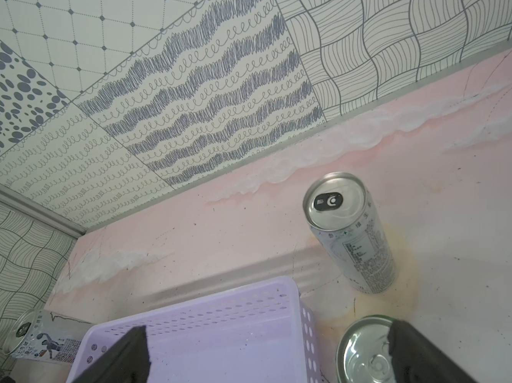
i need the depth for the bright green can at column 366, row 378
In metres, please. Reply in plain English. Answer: Estimated at 0.165m.
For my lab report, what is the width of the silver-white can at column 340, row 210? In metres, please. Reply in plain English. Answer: My estimate is 0.051m.
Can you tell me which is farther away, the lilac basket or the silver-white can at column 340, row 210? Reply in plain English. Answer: That's the lilac basket.
